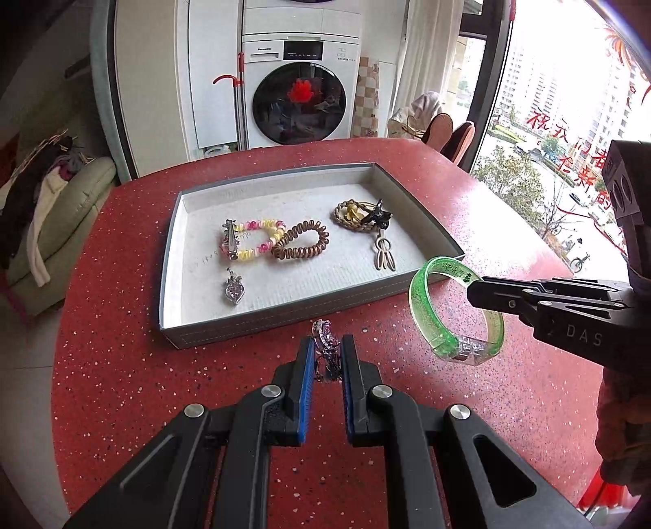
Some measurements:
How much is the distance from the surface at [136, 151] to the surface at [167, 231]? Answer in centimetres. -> 87.1 cm
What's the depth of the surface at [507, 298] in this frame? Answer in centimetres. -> 12.5 cm
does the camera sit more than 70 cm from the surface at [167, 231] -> nope
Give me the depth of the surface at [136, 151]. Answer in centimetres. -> 71.9 cm
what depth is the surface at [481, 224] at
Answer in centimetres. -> 33.8 cm
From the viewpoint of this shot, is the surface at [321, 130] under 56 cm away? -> nope
